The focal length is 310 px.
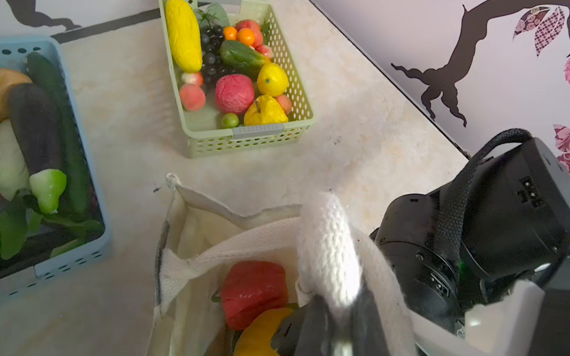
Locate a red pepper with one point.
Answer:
[254,289]

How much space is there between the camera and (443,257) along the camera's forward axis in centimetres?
16.8

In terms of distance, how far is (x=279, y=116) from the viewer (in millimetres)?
516

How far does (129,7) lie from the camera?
627 mm

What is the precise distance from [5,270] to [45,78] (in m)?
0.22

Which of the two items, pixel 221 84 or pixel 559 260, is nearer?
pixel 559 260

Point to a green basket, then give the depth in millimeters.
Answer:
(244, 142), 514 millimeters

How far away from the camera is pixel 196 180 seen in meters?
0.51

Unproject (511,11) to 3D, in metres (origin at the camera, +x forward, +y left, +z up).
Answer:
(0.519, -0.459, 0.314)

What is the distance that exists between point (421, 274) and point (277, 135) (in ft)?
1.28

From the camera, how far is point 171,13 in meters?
0.52

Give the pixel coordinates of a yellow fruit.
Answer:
[257, 348]

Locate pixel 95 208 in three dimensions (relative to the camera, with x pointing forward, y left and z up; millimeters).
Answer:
(392, 207, -28)

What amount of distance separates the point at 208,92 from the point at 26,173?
0.890 ft

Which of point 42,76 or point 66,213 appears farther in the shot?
point 42,76

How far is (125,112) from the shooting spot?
1.731ft

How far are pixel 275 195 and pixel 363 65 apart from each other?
41.6 cm

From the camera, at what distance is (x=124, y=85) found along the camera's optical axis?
0.55 meters

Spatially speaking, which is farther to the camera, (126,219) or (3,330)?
(126,219)

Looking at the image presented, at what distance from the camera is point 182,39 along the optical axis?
1.686 ft
